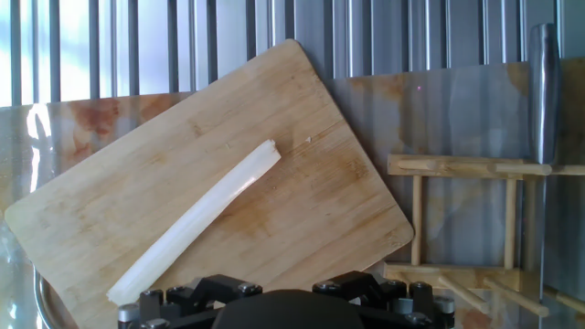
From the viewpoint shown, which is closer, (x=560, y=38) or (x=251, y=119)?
(x=251, y=119)

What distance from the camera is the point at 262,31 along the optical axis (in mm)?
425

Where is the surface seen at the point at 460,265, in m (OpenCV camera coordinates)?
(0.171, 0.108, 0.429)

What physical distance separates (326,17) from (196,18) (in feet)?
0.44

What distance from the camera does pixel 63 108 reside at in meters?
0.42

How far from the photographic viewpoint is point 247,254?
16.01 inches

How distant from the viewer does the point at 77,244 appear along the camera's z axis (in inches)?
15.84

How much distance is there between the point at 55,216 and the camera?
0.40 m

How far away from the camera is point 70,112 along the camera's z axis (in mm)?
421

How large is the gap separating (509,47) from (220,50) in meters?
0.30

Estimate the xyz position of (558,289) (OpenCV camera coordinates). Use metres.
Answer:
(0.272, 0.133, 0.428)

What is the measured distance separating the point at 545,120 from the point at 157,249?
35.7 centimetres

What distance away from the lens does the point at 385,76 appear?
0.43 meters

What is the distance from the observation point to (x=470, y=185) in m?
0.43

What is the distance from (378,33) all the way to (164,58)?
222 millimetres

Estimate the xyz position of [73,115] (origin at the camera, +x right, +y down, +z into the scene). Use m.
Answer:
(-0.225, -0.046, 0.421)

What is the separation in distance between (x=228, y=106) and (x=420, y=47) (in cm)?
20.7

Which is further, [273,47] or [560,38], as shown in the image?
[560,38]

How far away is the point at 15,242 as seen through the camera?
1.376 feet

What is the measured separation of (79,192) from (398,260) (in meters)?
0.33

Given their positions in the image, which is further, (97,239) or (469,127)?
(469,127)
